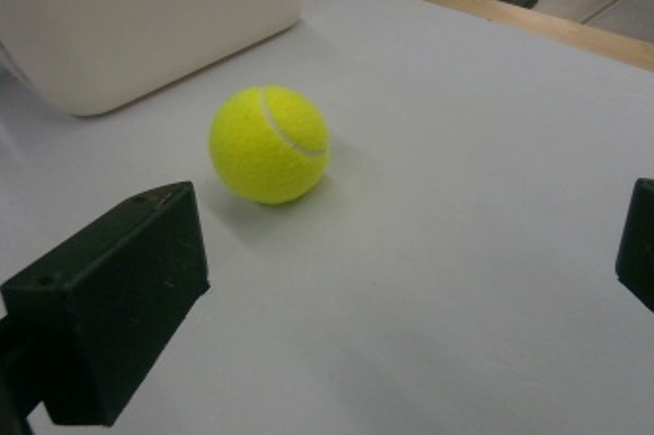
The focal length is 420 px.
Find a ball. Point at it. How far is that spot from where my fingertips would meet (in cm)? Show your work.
Where the fingertips would meet: at (413, 235), depth ≈ 11.2 cm
Ball: at (271, 144), depth ≈ 21.0 cm
Ahead = object depth - fingertip depth = 21.0 - 11.2 = 9.8 cm
Right of the fingertips ≈ -6.3 cm
Down from the fingertips ≈ -3.8 cm
Total distance = sqrt(ahead^2 + right^2 + down^2) = sqrt(9.8^2 + (-6.3)^2 + (-3.8)^2) = 12.3 cm
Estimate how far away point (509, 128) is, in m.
0.30
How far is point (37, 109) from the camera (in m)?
0.33
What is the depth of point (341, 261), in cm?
22.2
